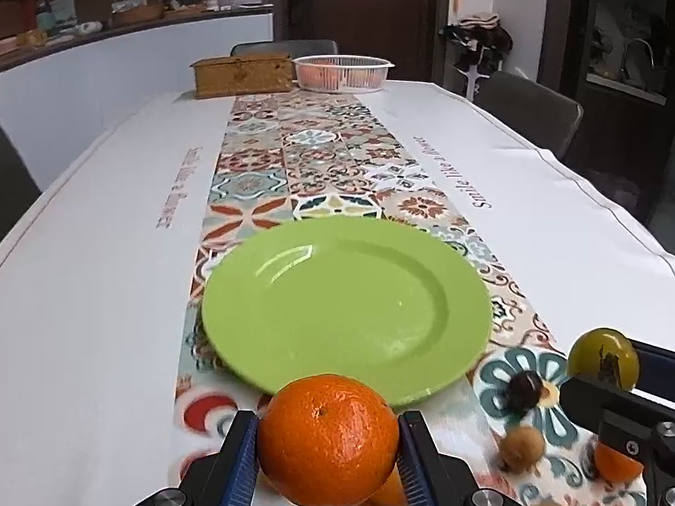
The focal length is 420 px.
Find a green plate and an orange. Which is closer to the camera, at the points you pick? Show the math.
Green plate: at (375, 302), depth ≈ 33.5 cm
Orange: at (326, 437), depth ≈ 10.3 cm
Compare the depths: 10.3 < 33.5
Closer to the camera: orange
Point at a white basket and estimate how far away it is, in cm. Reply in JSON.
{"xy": [319, 71], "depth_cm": 95.1}
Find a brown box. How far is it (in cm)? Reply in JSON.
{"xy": [247, 75], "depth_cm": 94.3}
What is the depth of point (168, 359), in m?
0.29
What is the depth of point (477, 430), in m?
0.25
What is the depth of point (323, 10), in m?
1.95
